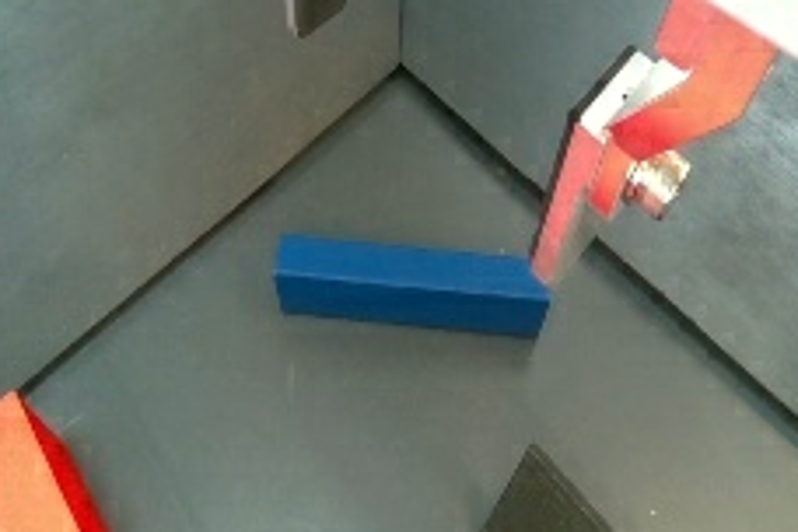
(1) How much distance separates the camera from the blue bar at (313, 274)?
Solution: About 29.6 centimeters.
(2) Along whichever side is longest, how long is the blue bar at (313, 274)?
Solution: About 14.6 centimeters.
